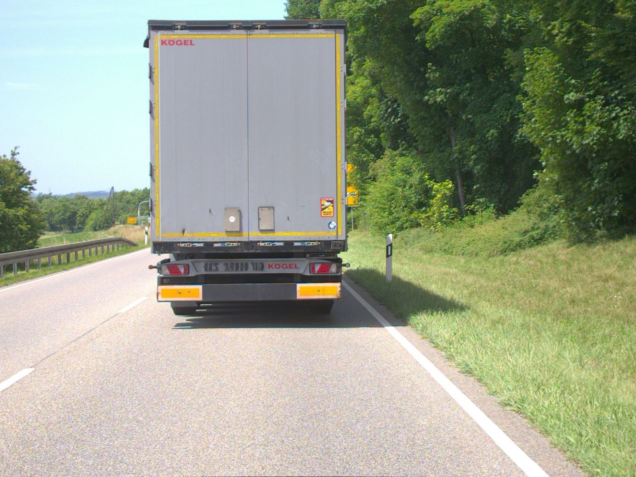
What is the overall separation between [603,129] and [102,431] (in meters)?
25.5

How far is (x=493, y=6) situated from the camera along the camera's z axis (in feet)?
158

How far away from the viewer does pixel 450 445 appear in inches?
357

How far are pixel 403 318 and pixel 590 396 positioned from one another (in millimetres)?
9071

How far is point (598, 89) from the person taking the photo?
34.9m

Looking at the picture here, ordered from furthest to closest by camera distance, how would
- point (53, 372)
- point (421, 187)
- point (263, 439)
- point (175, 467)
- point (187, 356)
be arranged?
point (421, 187) > point (187, 356) > point (53, 372) > point (263, 439) > point (175, 467)

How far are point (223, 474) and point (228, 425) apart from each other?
1.70m

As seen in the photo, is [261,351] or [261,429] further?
[261,351]

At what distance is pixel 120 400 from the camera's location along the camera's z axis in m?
11.1

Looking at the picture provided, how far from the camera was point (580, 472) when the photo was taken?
320 inches

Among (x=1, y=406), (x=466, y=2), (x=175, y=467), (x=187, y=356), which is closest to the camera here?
(x=175, y=467)

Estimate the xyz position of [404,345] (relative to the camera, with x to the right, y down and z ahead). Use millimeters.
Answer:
(999, 1221, 15664)

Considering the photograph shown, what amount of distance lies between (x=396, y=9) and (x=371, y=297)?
30321 millimetres

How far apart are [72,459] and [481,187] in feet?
153

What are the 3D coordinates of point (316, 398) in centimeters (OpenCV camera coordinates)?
(-1, 130, 1116)

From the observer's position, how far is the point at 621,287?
26.3 m

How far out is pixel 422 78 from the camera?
177ft

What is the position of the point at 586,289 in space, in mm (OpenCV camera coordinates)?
(5191, 991, 26410)

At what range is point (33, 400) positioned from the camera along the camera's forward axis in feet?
36.4

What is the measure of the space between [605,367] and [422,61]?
135ft

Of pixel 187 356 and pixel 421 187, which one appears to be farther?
pixel 421 187

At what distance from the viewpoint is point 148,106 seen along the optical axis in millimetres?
16854

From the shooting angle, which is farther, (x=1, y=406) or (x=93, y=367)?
(x=93, y=367)
